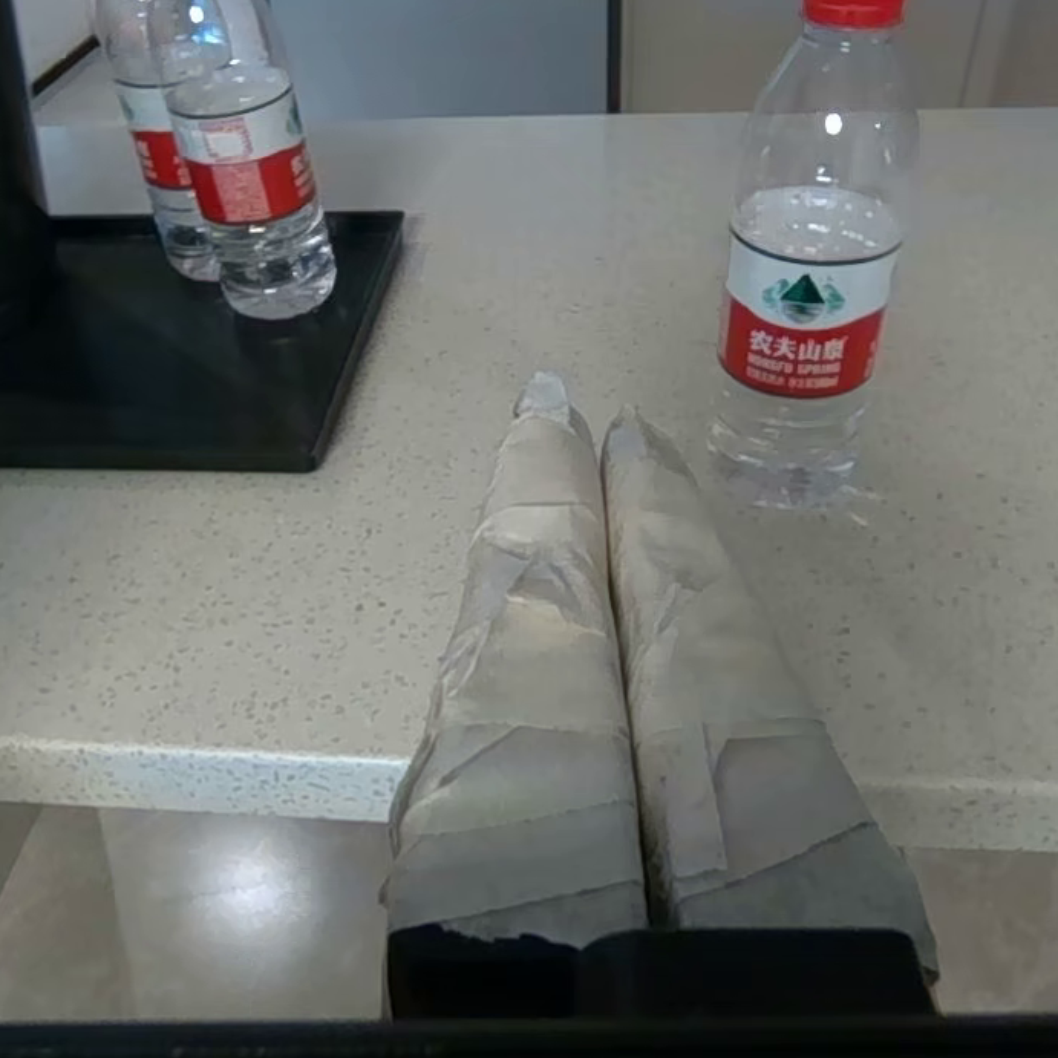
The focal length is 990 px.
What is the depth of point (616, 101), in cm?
177.1
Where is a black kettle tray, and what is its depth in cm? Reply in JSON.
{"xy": [143, 383], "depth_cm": 50.4}
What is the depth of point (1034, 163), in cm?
64.3
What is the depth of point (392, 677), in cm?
36.2
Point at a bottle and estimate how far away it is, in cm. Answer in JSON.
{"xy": [830, 130], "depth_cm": 31.9}
